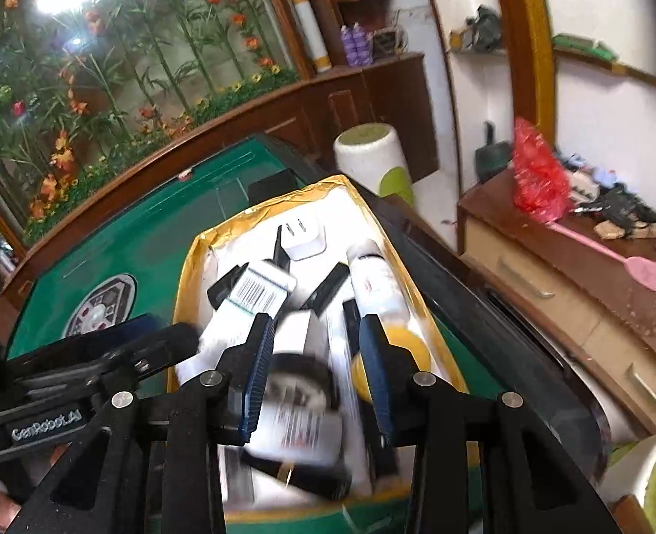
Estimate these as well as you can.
which is nearer, the red bag or pixel (305, 22)
Write "NOT_FOUND" for anything that's not in the picture. Answer: red bag
Please estimate how far pixel (343, 202) lies from pixel (69, 240). [centimetres] Digits only. Answer: 151.3
What's the depth to the barcode near (251, 294) (centimetres)? Digits only. Write "NOT_FOUND" for anything that's not in the picture. Answer: 19.2
How far is the white plug adapter near (301, 239) away from pixel (520, 170) (centimetres)? Digits only. Write "NOT_FOUND" for anything that's not in the picture. Answer: 81.5
